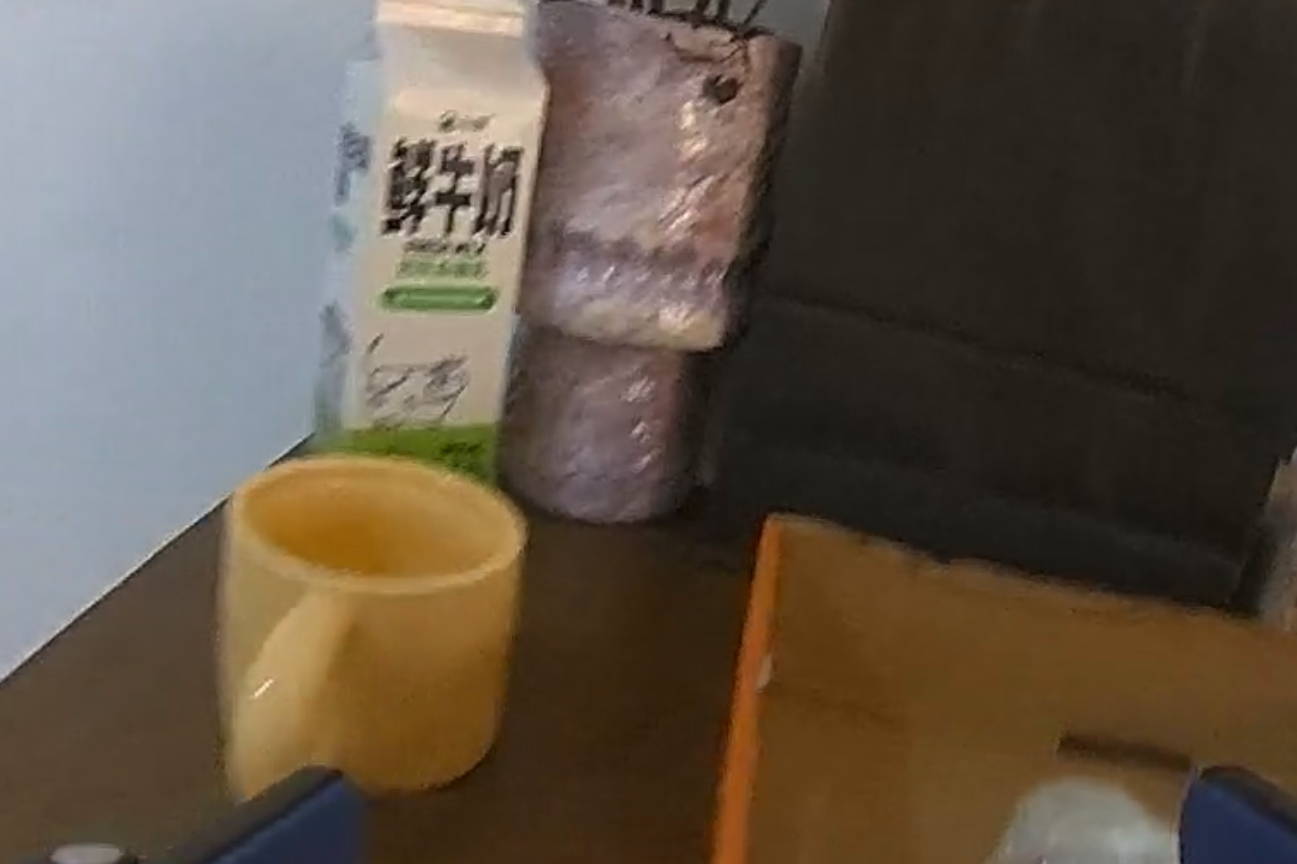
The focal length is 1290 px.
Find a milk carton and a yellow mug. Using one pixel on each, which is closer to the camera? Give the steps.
Milk carton: at (445, 110), depth ~ 50.5 cm
Yellow mug: at (389, 684), depth ~ 36.8 cm
Compare the depths: 36.8 < 50.5
Closer: yellow mug
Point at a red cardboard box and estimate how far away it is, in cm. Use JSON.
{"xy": [914, 693], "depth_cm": 49.9}
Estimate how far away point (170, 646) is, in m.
0.43
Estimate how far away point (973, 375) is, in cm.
57.9
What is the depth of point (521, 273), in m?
0.57
